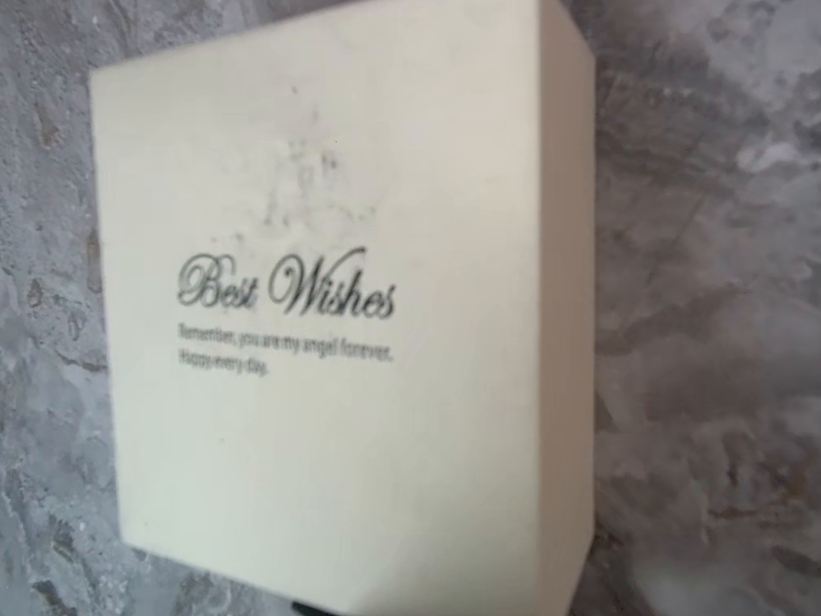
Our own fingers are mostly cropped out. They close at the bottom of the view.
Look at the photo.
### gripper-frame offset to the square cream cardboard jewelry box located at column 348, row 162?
1.5 centimetres to the left, then 6.9 centimetres up, then 1.1 centimetres forward

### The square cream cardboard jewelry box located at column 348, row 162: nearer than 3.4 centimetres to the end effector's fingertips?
nope

